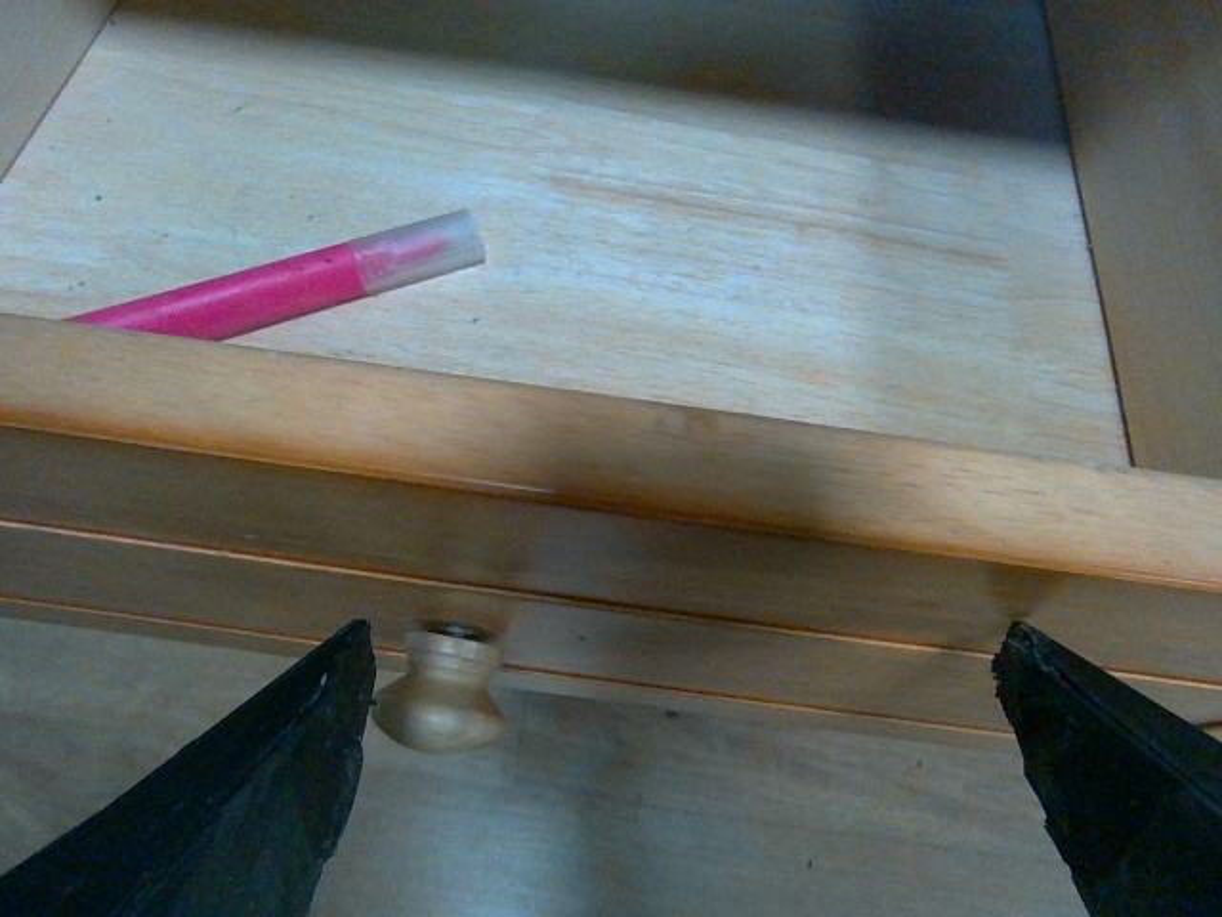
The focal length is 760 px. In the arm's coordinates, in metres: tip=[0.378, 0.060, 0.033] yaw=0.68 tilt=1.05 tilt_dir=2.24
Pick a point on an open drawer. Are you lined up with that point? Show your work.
Open drawer: pixel (571, 455)
Where the gripper would land if lowered vertically: (672, 638)
Error right in the picture ~ -0.013 m
Error up in the picture ~ 0.008 m
Picture right, in the arm's axes = (cos(yaw), sin(yaw)) = (cos(0.68), sin(0.68)) = (0.778, 0.629)
Picture up, in the arm's axes = (-sin(yaw), cos(yaw)) = (-0.629, 0.778)
Move = error right * picture right + error up * picture up = -0.013 * (0.778, 0.629) + 0.008 * (-0.629, 0.778) = (-0.015, -0.002) m
New position = tip + move = (0.378, 0.060) + (-0.015, -0.002) = (0.363, 0.058) m
Distance to move = sqrt((-0.015)**2 + (-0.002)**2) = 0.015 m
Lined up (within 0.02 m)? 0.015 < 0.02, so yes
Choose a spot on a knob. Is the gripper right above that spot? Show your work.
Knob: pixel (442, 694)
Where the gripper would land if lowered vertically: (672, 638)
Error right in the picture ~ -0.032 m
Error up in the picture ~ -0.003 m
Picture right, in the arm's axes = (cos(yaw), sin(yaw)) = (cos(0.68), sin(0.68)) = (0.778, 0.629)
Picture up, in the arm's axes = (-sin(yaw), cos(yaw)) = (-0.629, 0.778)
Move = error right * picture right + error up * picture up = -0.032 * (0.778, 0.629) + (-0.003) * (-0.629, 0.778) = (-0.023, -0.022) m
New position = tip + move = (0.378, 0.060) + (-0.023, -0.022) = (0.355, 0.038) m
Distance to move = sqrt((-0.023)**2 + (-0.022)**2) = 0.032 m
Lined up (within 0.02 m)? 0.032 >= 0.02, so no
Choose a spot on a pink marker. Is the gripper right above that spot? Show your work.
Pink marker: pixel (285, 289)
Where the gripper would land if lowered vertically: (672, 638)
Error right in the picture ~ -0.089 m
Error up in the picture ~ 0.103 m
Picture right, in the arm's axes = (cos(yaw), sin(yaw)) = (cos(0.68), sin(0.68)) = (0.778, 0.629)
Picture up, in the arm's axes = (-sin(yaw), cos(yaw)) = (-0.629, 0.778)
Move = error right * picture right + error up * picture up = -0.089 * (0.778, 0.629) + 0.103 * (-0.629, 0.778) = (-0.134, 0.024) m
New position = tip + move = (0.378, 0.060) + (-0.134, 0.024) = (0.244, 0.084) m
Distance to move = sqrt((-0.134)**2 + 0.024**2) = 0.136 m
Lined up (within 0.02 m)? 0.136 >= 0.02, so no
